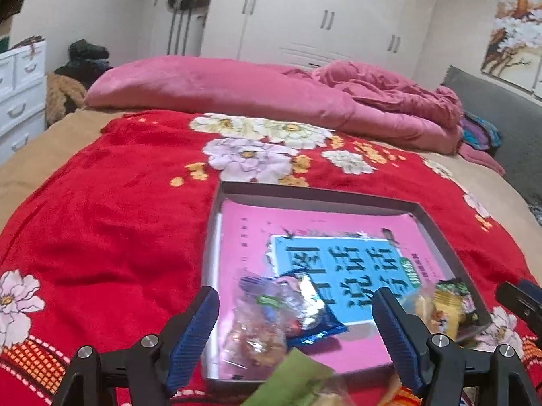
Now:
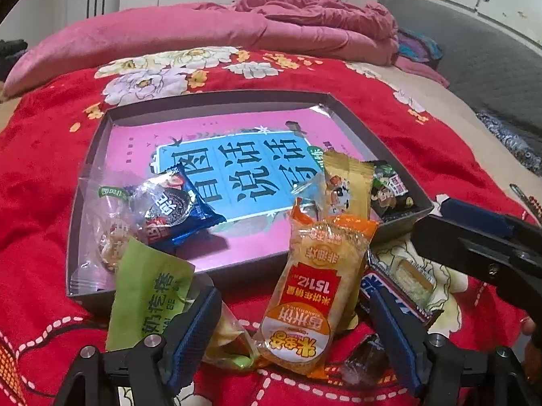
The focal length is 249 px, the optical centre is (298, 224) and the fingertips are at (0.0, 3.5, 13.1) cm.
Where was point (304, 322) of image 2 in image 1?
out of view
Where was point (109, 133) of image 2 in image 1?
[221, 206]
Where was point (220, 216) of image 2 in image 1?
[342, 325]
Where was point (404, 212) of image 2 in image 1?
[470, 326]
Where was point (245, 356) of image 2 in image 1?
out of view
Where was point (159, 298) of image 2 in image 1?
[303, 393]
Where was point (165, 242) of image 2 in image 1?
[294, 339]
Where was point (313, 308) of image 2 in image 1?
[412, 404]
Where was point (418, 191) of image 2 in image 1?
[482, 308]
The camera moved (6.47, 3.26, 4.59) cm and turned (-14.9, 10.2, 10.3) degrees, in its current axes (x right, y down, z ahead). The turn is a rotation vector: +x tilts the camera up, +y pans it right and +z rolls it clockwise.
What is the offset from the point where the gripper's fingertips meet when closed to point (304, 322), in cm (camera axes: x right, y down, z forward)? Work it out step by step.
Match in image 1: out of view, so can't triangulate
Depth ~ 12.2 cm
Right of the camera ~ 0.4 cm
Down from the camera ~ 5.1 cm
Offset = (right, down, depth) - fingertips = (0.4, 5.1, 12.2) - (0.0, 3.5, 13.1) = (0.4, 1.6, -0.9) cm
If I closed now, would that point be between the fingertips? maybe
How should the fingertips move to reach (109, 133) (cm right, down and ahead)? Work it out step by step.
Match in image 1: (221, 206)
Lens distortion: too large to triangulate
Depth ~ 20.6 cm
Right of the camera ~ -21.2 cm
Down from the camera ~ -10.4 cm
Offset = (right, down, depth) - fingertips = (-21.2, -10.4, 20.6) - (0.0, 3.5, 13.1) = (-21.2, -13.9, 7.5) cm
If I closed now, would that point be between the fingertips? no
